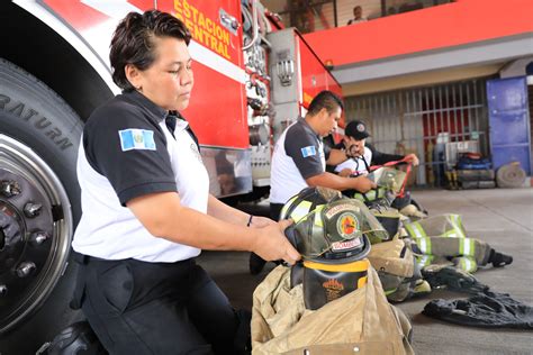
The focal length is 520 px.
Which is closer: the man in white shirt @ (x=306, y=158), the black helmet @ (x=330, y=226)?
black helmet
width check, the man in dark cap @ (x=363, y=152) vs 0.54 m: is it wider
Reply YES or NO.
NO
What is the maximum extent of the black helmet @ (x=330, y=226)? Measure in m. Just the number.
0.33
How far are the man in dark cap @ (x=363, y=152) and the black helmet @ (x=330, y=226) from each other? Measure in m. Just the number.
2.54
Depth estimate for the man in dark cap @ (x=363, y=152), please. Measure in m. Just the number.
4.06
